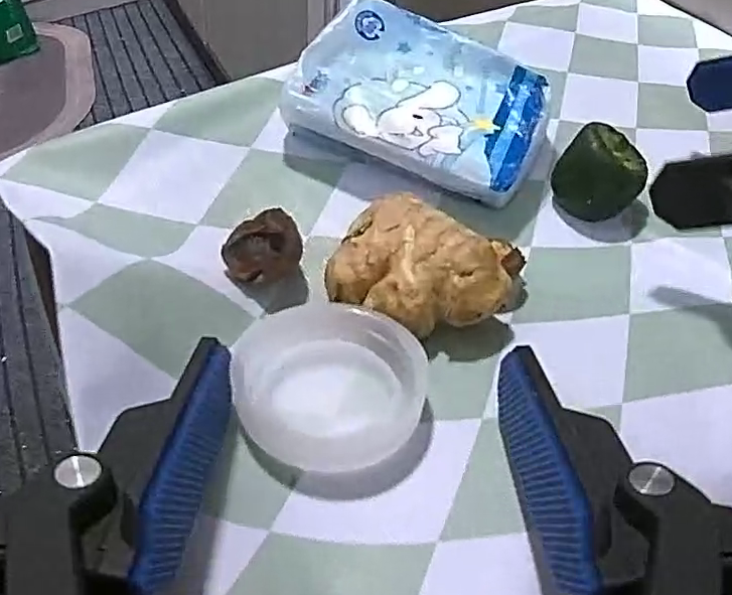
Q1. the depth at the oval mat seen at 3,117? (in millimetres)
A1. It's 933 millimetres away.

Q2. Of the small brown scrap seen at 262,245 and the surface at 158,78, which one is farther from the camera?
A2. The surface at 158,78, I'd say.

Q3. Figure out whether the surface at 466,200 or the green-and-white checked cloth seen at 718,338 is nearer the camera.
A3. Should be the green-and-white checked cloth seen at 718,338.

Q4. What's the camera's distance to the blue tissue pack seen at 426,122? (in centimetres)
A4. Somewhere near 18 centimetres.

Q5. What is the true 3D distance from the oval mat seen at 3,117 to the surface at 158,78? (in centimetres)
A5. Around 30 centimetres, point to point.

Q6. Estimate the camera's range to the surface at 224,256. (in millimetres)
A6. Approximately 156 millimetres.

